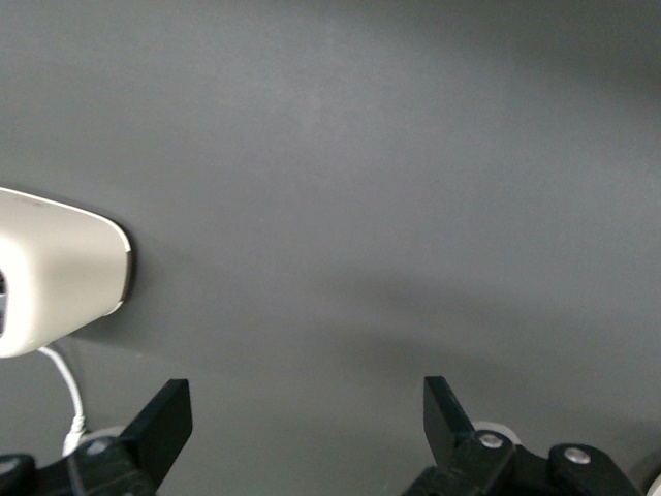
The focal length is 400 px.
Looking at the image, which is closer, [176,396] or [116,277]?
[176,396]

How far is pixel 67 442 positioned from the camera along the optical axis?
0.579 meters

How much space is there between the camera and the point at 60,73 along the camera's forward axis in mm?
487

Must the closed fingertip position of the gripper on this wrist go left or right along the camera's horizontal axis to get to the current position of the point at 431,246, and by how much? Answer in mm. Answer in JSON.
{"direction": "right", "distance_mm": 128}

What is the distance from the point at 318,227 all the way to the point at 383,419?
0.885ft

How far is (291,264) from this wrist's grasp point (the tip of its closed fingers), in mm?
346

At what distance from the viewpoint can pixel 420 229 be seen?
0.480 meters

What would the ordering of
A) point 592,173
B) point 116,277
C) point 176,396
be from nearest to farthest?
point 176,396, point 592,173, point 116,277

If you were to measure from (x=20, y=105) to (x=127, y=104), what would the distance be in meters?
0.143

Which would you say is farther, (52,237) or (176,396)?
(52,237)

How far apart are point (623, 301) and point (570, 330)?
0.068 m

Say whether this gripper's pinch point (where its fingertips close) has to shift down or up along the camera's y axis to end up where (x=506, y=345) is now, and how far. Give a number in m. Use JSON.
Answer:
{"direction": "down", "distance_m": 0.054}

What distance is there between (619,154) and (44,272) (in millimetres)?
613

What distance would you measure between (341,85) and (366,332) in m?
0.300

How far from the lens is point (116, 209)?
514 millimetres

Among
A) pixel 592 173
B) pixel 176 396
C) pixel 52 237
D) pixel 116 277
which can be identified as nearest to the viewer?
pixel 176 396

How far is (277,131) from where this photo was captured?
18.72 inches

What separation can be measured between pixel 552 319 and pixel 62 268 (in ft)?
1.812

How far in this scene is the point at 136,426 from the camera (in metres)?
0.118

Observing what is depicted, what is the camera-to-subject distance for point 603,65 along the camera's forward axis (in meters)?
0.427

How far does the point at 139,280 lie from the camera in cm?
53.1

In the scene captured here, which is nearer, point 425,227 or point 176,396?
point 176,396

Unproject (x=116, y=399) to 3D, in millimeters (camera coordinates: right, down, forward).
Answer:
(-313, 211, 571)

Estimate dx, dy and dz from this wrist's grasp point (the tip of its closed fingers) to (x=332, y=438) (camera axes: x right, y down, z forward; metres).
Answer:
(0.008, 0.193, 0.382)

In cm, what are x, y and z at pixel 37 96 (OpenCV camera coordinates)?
(-37.0, -19.5, 49.6)

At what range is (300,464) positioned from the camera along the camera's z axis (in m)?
0.560

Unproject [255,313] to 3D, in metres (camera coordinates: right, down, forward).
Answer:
(-0.102, 0.080, 0.523)
